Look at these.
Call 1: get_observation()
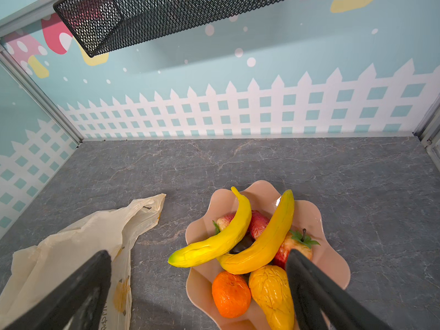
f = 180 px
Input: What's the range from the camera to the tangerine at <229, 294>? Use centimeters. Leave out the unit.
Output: 27.9
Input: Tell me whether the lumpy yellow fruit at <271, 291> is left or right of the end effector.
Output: right
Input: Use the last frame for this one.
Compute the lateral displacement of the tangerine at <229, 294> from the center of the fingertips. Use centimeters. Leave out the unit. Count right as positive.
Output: 4.6
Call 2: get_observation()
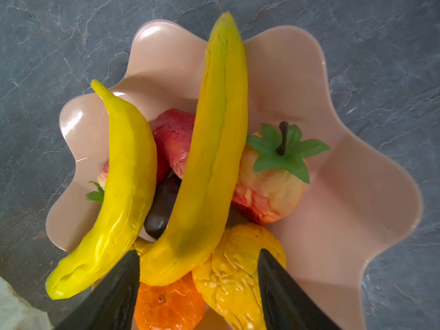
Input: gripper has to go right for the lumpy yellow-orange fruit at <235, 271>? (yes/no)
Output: yes
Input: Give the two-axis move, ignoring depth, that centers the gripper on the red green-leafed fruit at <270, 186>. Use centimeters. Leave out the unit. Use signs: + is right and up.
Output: 4.4, 2.4
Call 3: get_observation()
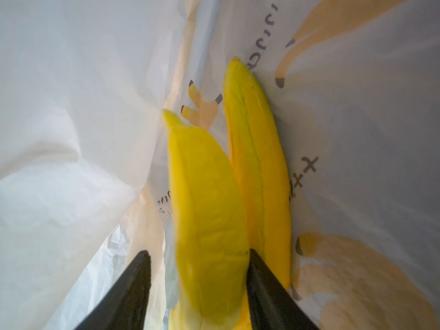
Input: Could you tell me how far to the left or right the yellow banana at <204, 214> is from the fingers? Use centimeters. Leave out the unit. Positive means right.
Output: 0.2
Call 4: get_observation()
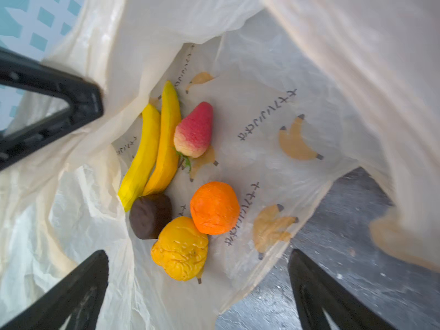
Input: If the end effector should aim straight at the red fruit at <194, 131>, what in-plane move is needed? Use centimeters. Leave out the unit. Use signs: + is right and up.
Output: -0.7, 1.5
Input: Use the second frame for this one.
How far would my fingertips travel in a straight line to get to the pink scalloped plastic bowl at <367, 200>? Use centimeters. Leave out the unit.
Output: 10.2
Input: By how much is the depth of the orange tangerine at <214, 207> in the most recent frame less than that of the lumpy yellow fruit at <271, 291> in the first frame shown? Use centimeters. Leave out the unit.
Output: 5.5
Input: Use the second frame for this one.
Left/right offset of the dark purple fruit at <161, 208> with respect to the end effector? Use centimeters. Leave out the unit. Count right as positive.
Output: -3.0
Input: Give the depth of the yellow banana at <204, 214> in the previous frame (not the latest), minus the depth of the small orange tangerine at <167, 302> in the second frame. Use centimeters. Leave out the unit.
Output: -6.1
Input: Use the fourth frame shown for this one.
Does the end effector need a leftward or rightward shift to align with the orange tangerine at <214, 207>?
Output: right
